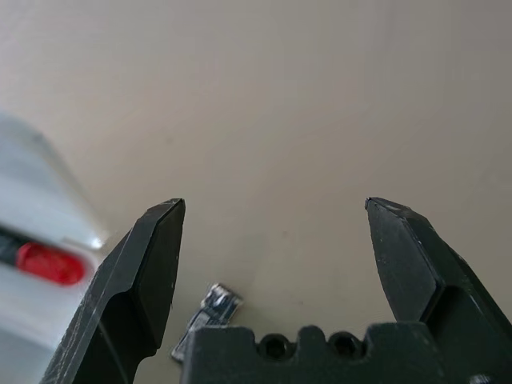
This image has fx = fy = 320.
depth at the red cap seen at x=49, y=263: 7 inches.
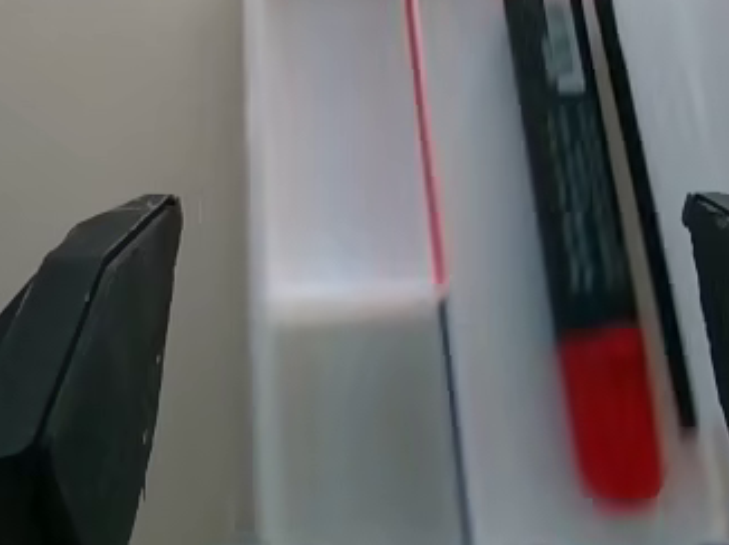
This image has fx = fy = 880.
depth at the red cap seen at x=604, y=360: 7 inches.
